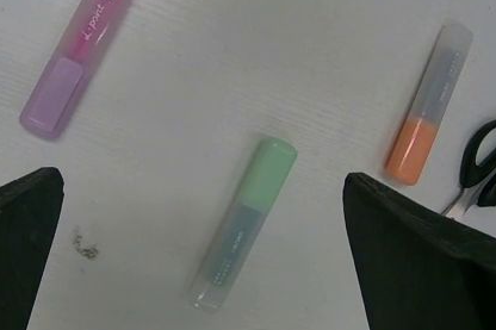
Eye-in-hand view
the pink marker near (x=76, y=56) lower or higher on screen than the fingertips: higher
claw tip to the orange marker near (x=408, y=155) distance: 21.3 centimeters
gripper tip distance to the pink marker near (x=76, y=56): 13.7 centimeters
